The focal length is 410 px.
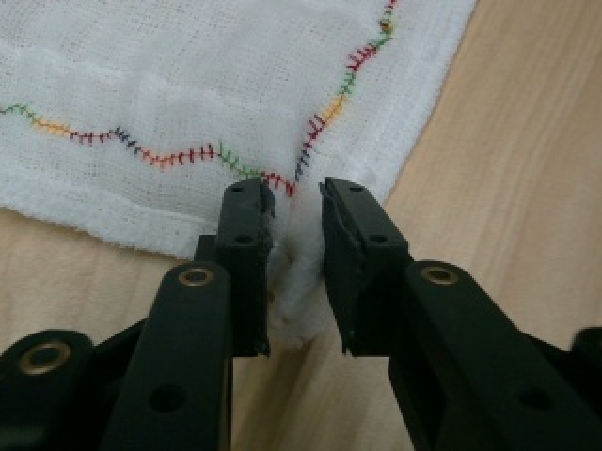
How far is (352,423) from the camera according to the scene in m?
0.100

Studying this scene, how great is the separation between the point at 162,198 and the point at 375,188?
0.056 meters

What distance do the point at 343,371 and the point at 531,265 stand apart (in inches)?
2.43

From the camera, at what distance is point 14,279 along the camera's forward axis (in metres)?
0.099

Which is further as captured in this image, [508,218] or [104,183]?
[508,218]

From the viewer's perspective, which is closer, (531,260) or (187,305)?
(187,305)

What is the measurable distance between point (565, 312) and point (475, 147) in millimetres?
53

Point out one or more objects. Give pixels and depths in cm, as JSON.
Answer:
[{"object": "cloth", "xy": [149, 85], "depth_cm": 10.9}]

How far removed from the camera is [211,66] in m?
0.111

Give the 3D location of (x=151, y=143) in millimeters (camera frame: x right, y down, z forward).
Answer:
(-39, -21, 103)

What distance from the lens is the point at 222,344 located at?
0.058 m

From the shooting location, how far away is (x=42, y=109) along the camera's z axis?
10.4 centimetres

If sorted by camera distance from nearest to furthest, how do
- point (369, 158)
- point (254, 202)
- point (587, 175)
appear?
point (254, 202) < point (369, 158) < point (587, 175)

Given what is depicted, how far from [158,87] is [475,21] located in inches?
4.42

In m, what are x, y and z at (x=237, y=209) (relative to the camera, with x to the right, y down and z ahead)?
(-0.014, -0.003, 0.086)

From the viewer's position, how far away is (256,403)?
0.098 metres

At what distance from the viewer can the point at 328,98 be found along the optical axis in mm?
115

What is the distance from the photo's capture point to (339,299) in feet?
0.293
